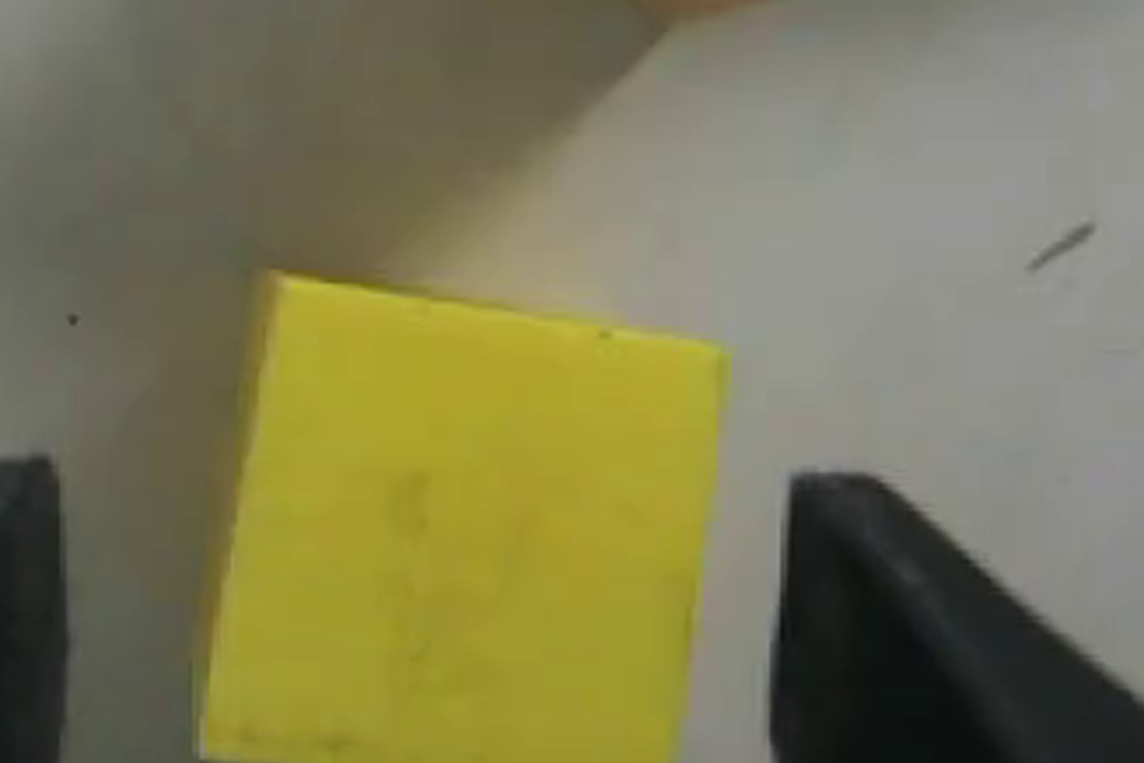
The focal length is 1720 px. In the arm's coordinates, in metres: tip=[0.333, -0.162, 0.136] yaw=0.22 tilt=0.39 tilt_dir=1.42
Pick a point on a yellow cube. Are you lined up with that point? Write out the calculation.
Yellow cube: pixel (467, 540)
Where the gripper would land: (326, 402)
Gap right in the picture ~ 0.018 m
Gap up in the picture ~ -0.017 m
Picture right, in the arm's axes = (cos(yaw), sin(yaw)) = (cos(0.22), sin(0.22)) = (0.976, 0.218)
Picture up, in the arm's axes = (-sin(yaw), cos(yaw)) = (-0.218, 0.976)
Move = gap right * picture right + gap up * picture up = 0.018 * (0.976, 0.218) + (-0.017) * (-0.218, 0.976) = (0.021, -0.013) m
Goal = tip + move = (0.333, -0.162) + (0.021, -0.013) = (0.354, -0.175) m
Length of the move = sqrt(0.021**2 + (-0.013)**2) = 0.025 m
Lined up (within 0.02 m)? 0.025 >= 0.02, so no
